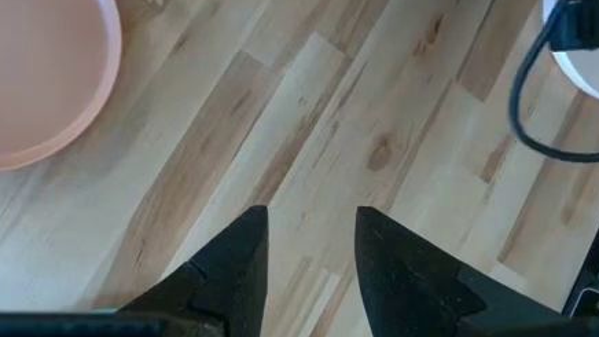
When the surface at column 202, row 197 and the surface at column 392, row 226 are compared by camera distance, the farther is the surface at column 202, row 197.
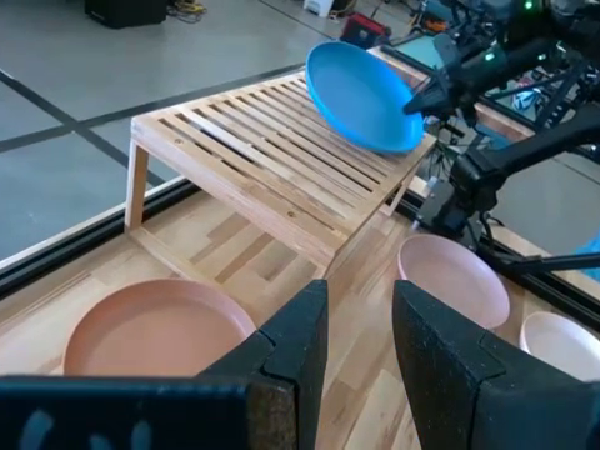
When the surface at column 39, row 75 and the surface at column 44, row 33 are compared by camera distance, the farther is the surface at column 44, row 33.
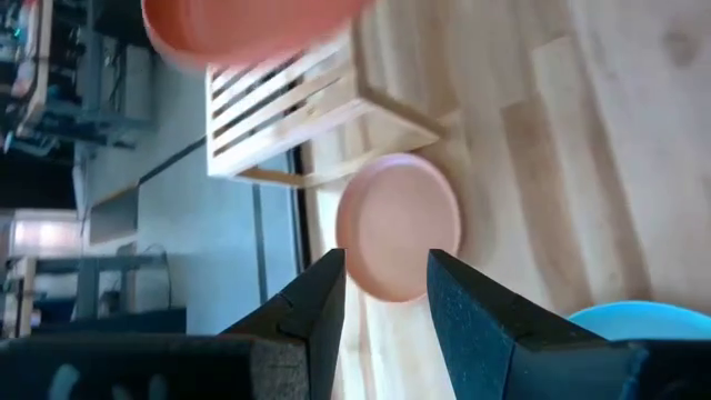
When the surface at column 68, row 19 and the surface at column 696, row 209 are compared by camera distance, the farther is the surface at column 68, row 19.
